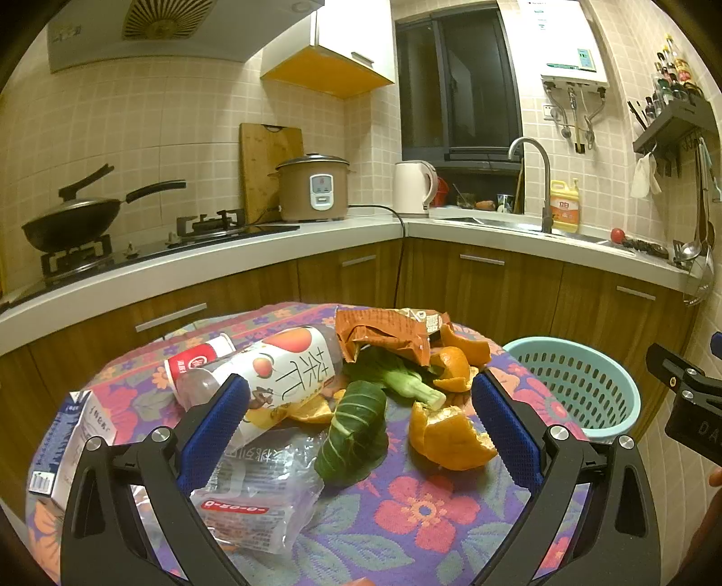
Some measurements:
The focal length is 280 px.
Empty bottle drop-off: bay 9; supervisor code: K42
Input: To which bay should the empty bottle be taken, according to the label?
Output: The empty bottle should be taken to bay 9.
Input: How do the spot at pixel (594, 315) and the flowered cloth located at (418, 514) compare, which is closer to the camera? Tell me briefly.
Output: It's the flowered cloth located at (418, 514).
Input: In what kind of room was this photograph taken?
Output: A kitchen
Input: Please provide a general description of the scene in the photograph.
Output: An open gripper with blue pads faces a cloth-covered table strewn with a bottle, a carton, clear plastic packaging, orange peel, green leaves and an orange wrapper. Behind the table, a kitchen counter with wooden cabinets holds a stove with a pan, a cooker, a kettle and a sink. A pale teal basket is visible to the right of the table.
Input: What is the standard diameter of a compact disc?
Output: 120 millimetres
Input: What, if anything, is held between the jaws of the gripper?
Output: Nothing is being held.
